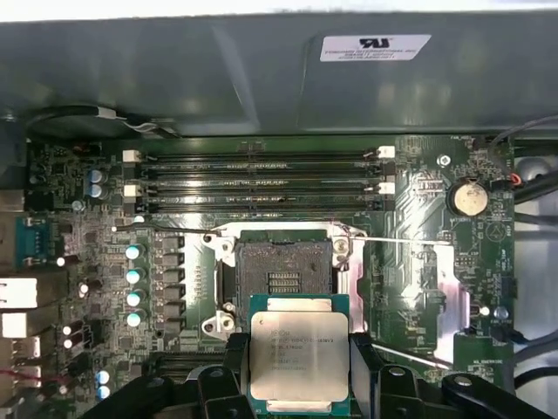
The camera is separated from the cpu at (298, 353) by 150 millimeters.
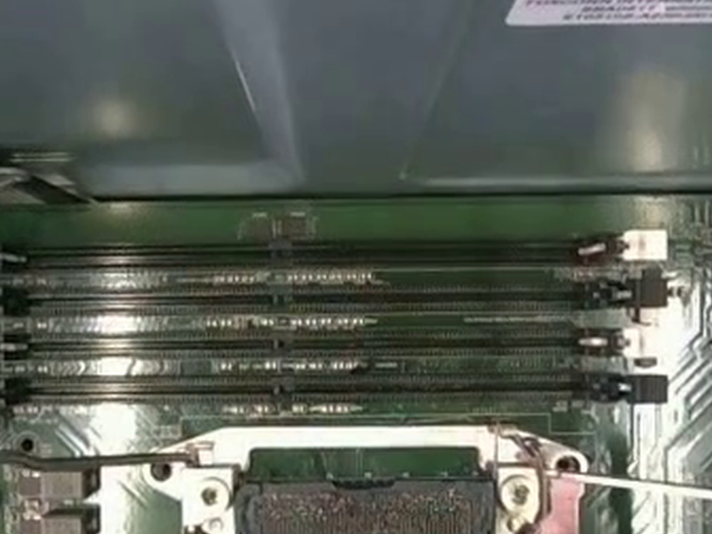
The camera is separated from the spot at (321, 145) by 156 millimeters.
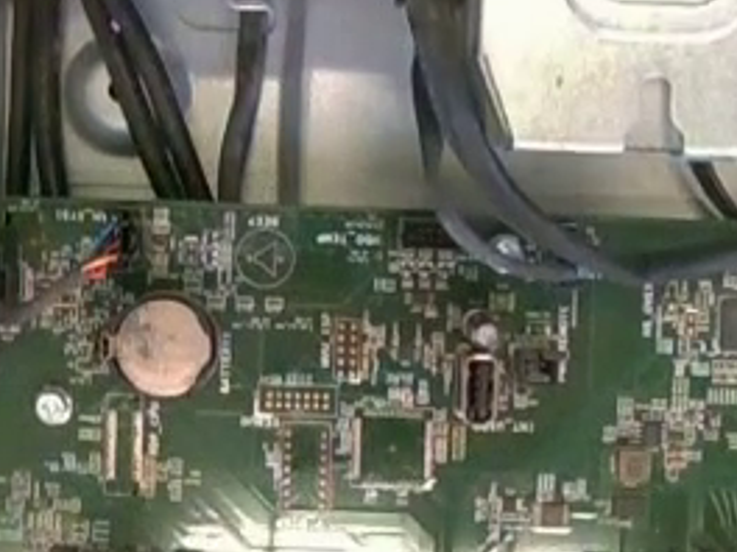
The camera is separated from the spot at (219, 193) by 245 millimeters.
